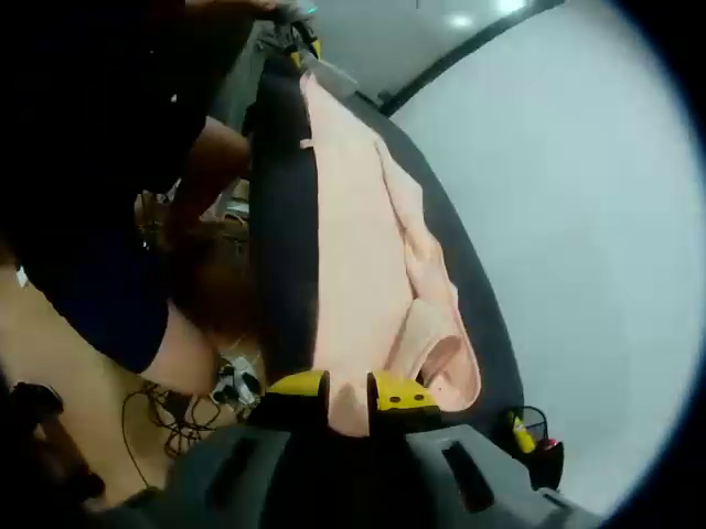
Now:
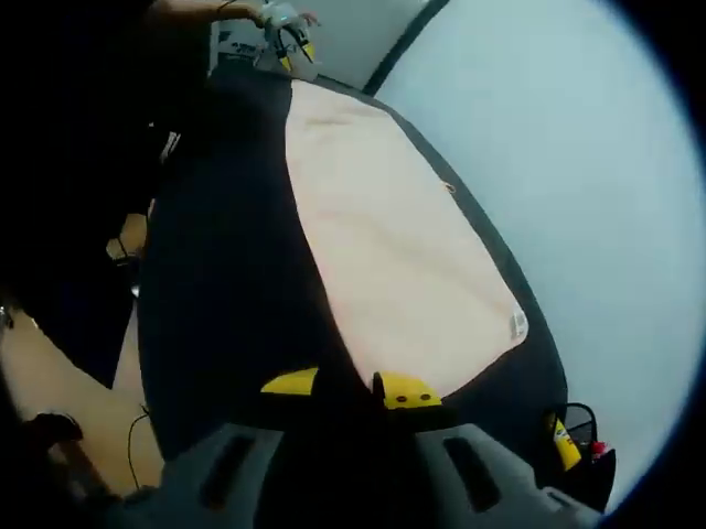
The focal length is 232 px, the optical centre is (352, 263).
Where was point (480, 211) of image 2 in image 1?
[472, 246]
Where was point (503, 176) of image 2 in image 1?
[497, 220]
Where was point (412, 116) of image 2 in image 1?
[427, 144]
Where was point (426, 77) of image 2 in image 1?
[448, 111]
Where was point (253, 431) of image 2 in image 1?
on the gripper
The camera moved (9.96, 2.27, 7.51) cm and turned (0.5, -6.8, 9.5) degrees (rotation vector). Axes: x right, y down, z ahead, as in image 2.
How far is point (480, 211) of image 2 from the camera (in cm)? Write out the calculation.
Same point in image 1: (472, 246)
Lens distortion: too large to triangulate
Estimated depth ~ 53.8 cm
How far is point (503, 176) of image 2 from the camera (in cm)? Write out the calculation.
Same point in image 1: (497, 220)
Lens distortion: too large to triangulate
Estimated depth ~ 51.3 cm
